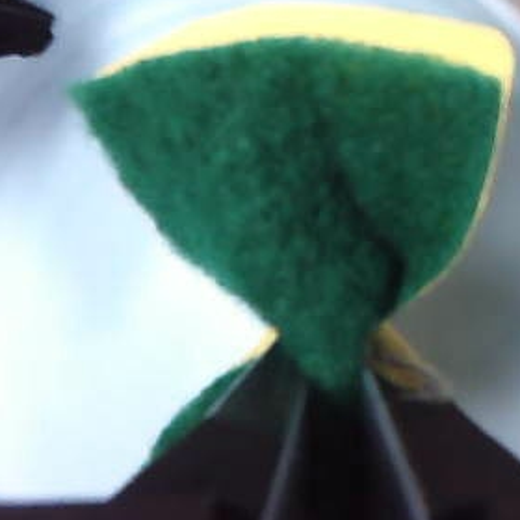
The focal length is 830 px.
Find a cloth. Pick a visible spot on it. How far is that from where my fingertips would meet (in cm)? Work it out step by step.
Where the fingertips would meet: at (333, 340), depth ≈ 13.4 cm
Cloth: at (303, 173), depth ≈ 11.3 cm
Ahead = object depth - fingertip depth = 11.3 - 13.4 = -2.1 cm
Right of the fingertips ≈ -0.4 cm
Down from the fingertips ≈ -2.7 cm
Straight-line distance = √(ahead² + right² + down²) = √((-2.1)² + (-0.4)² + (-2.7)²) = 3.4 cm
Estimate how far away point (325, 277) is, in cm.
11.2
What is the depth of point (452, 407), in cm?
10.0
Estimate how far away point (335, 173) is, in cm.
11.6
